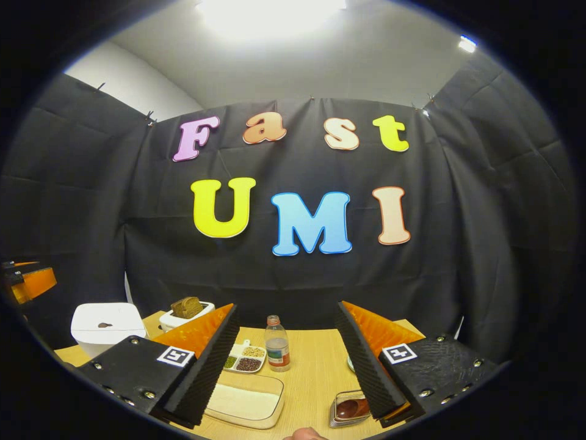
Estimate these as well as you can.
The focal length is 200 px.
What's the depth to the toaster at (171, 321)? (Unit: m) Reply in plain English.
Seen from the camera, the toaster at (171, 321) lies at a depth of 0.431 meters.
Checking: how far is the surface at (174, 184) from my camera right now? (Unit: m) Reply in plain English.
Looking through the camera, the surface at (174, 184) is about 0.966 meters away.
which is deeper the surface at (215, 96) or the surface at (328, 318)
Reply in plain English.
Between the surface at (328, 318) and the surface at (215, 96), the one that lies farther from the camera is the surface at (215, 96).
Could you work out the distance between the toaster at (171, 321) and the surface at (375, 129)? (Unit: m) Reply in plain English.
The Euclidean distance from the toaster at (171, 321) to the surface at (375, 129) measures 1.394 meters.
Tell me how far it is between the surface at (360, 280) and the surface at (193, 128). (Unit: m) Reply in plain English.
The actual distance between the surface at (360, 280) and the surface at (193, 128) is close to 1.410 meters.
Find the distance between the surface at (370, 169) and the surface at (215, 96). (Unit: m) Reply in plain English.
The surface at (370, 169) and the surface at (215, 96) sit about 2.830 meters from each other.
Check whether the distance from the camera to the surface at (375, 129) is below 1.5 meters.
yes
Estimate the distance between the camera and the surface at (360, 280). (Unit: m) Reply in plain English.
Judging by eye, the surface at (360, 280) is 0.854 meters from the camera.
